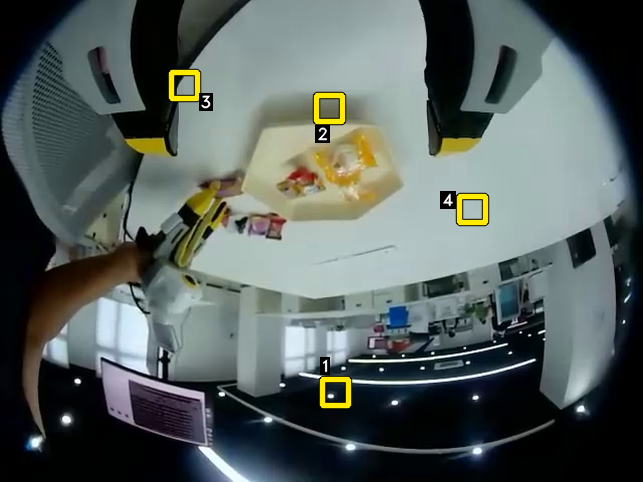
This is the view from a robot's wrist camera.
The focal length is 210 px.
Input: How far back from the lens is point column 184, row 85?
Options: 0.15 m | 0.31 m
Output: 0.15 m
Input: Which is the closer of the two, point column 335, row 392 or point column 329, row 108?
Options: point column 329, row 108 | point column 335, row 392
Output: point column 329, row 108
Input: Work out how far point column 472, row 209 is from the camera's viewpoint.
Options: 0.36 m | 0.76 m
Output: 0.36 m
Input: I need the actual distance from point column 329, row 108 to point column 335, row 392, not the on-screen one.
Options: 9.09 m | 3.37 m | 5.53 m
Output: 5.53 m
